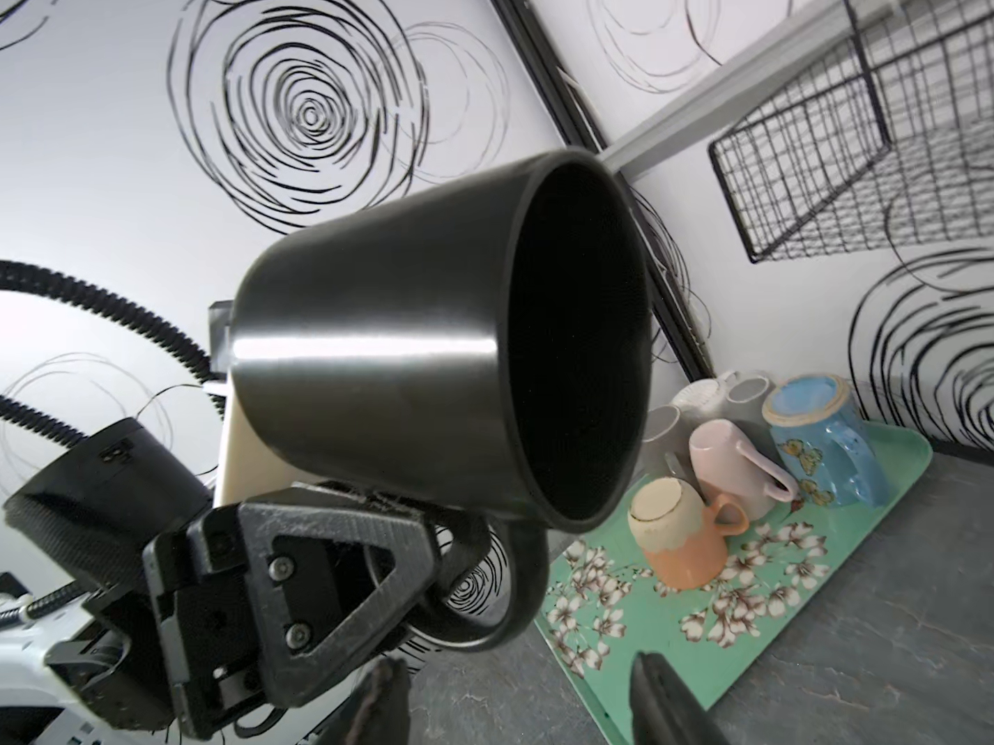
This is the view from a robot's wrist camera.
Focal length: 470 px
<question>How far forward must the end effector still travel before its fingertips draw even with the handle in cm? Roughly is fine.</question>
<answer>About 3 centimeters.</answer>
